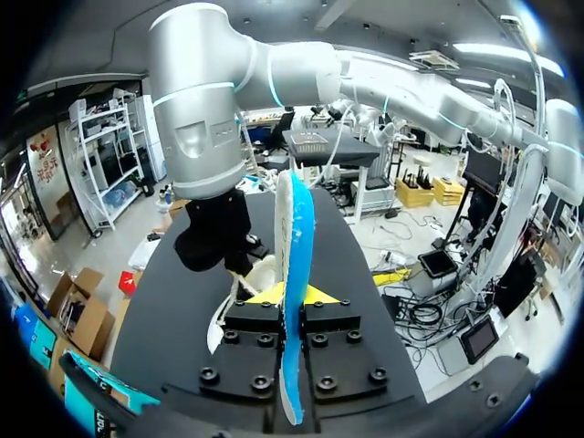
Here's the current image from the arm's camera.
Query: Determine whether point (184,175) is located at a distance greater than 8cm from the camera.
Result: Yes
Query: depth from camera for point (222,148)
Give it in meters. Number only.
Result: 0.183
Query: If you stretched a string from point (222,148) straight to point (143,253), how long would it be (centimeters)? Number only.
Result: 159.7
